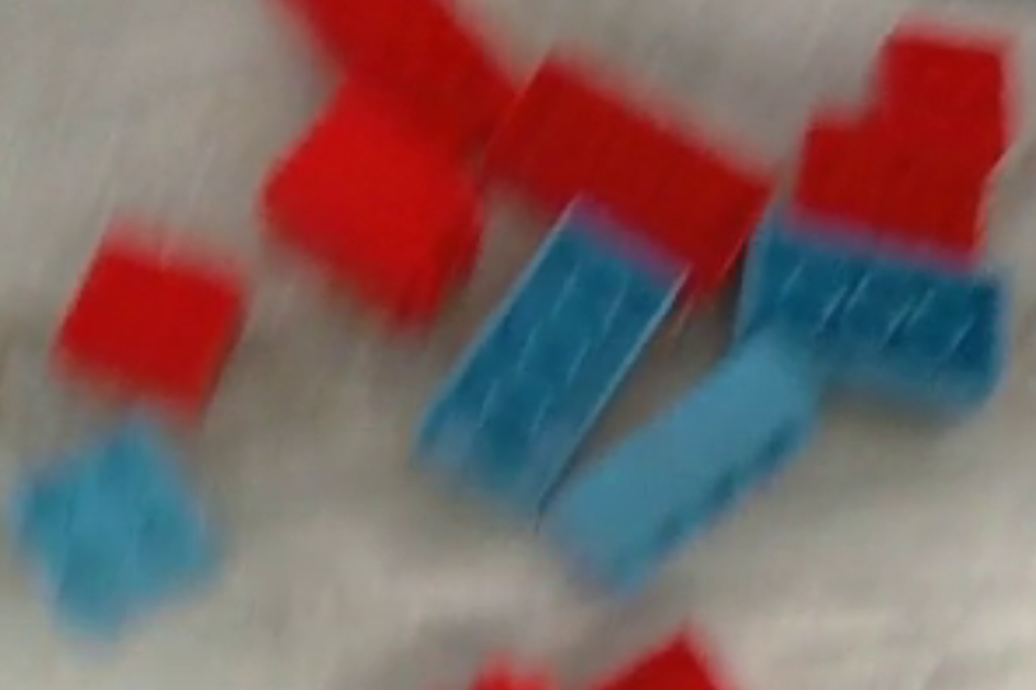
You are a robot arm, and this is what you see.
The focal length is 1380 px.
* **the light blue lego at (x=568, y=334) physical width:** 3 centimeters
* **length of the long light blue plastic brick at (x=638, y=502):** 7 centimeters
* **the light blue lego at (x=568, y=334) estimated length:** 7 centimeters
